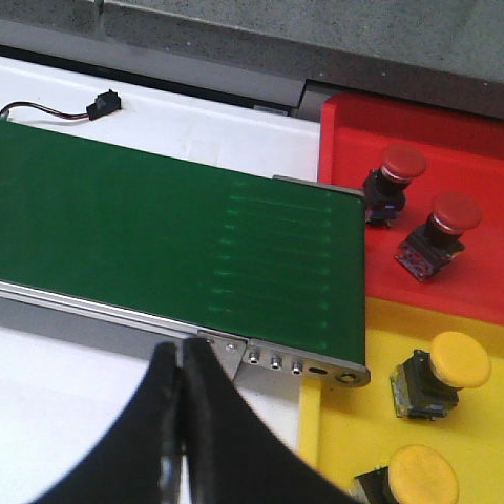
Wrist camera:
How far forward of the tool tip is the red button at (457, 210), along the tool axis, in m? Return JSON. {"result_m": 0.292}
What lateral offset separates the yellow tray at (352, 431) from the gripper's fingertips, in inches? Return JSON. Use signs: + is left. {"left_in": -4.8}
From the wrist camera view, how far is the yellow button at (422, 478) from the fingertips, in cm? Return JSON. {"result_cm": 23.7}
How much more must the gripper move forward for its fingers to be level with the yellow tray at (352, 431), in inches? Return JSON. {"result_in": 8.1}
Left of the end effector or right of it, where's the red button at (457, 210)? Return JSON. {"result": "right"}
